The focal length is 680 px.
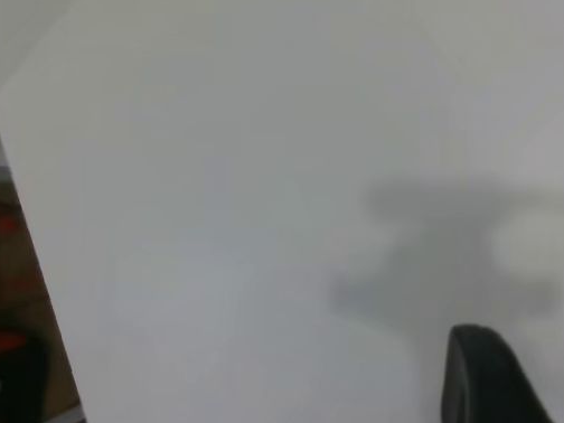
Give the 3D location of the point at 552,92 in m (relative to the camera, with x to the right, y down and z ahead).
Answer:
(0.200, -0.088, 0.512)

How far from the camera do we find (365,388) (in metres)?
0.56

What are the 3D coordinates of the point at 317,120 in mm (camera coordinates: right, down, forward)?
(29, -75, 563)

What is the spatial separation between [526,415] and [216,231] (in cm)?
50.7

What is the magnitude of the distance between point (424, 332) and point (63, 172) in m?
0.35

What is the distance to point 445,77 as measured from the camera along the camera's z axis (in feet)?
1.75

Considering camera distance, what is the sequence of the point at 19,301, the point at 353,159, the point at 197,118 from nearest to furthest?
the point at 353,159
the point at 197,118
the point at 19,301

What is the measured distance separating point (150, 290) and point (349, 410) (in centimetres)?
20.2

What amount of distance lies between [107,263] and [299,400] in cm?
21.1

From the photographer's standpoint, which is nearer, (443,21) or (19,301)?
(443,21)

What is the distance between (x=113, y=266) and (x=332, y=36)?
0.28 metres

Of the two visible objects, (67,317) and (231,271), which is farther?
(67,317)

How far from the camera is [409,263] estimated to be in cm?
54.7

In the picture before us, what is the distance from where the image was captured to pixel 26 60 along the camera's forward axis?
63.8cm

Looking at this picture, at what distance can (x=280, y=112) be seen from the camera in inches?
22.51

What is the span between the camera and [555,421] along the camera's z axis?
52.1 cm

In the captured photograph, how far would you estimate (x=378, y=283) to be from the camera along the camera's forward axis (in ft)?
1.82

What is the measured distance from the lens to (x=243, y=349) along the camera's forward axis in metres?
0.59

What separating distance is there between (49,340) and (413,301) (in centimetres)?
187.0

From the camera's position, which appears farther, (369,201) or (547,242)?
(369,201)

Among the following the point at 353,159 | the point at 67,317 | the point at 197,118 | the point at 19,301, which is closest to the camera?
the point at 353,159

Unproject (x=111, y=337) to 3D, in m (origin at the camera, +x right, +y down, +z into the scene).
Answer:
(-0.155, 0.115, 0.625)

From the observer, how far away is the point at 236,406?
1.946 feet
